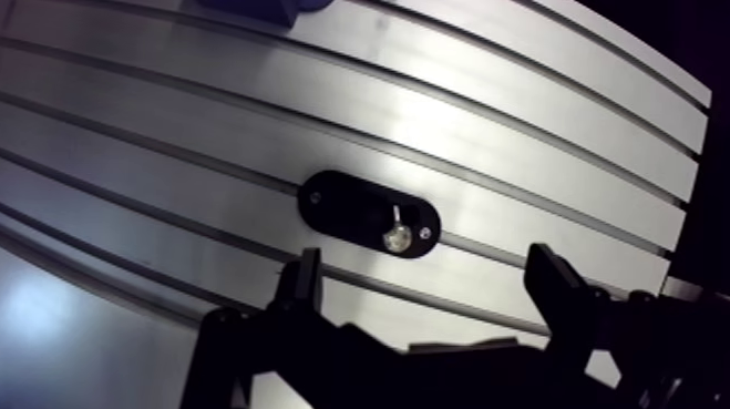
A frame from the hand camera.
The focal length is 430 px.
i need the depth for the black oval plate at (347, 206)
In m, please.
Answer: about 0.297 meters
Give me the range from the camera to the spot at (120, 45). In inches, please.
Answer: about 11.0 inches
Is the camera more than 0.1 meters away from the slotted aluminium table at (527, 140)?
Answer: yes
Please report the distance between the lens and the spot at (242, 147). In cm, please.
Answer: about 29.7 centimeters
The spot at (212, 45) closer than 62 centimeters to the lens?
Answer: yes
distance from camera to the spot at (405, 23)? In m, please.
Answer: about 0.292 meters
